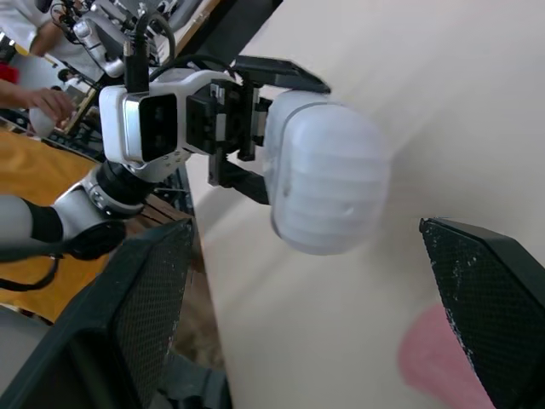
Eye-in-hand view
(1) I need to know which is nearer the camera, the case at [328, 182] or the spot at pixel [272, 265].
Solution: the case at [328, 182]
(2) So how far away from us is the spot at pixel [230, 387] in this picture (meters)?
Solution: roughly 0.273 meters
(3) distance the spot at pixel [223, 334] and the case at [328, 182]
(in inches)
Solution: roughly 9.4 inches
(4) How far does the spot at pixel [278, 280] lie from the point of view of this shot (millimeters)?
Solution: roughly 291 millimeters
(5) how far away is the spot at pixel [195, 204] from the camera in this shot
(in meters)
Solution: roughly 0.513 meters
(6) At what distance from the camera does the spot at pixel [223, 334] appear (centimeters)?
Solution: roughly 31.3 centimeters
